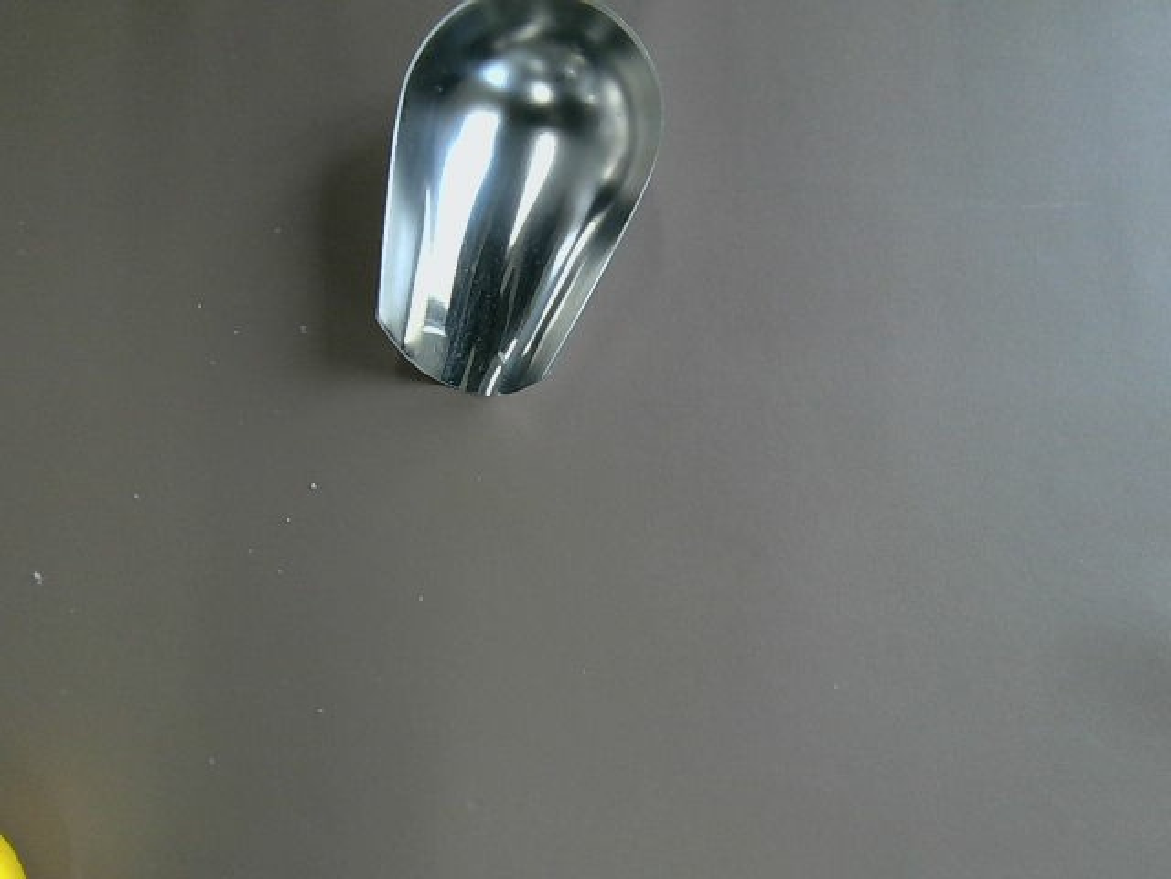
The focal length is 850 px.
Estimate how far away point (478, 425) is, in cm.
34.0
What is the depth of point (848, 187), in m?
0.35
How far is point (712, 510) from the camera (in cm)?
33.8
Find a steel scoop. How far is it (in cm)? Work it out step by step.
Position in the image: (531, 108)
Edges: (389, 173), (631, 214)
Apparent span = √((631 − 389)² + (214 − 173)²) = 245 px
True span ≈ 9.1 cm
Depth = focal length × true span / apparent span = 850 × 9.1 / 245 = 31.6 cm
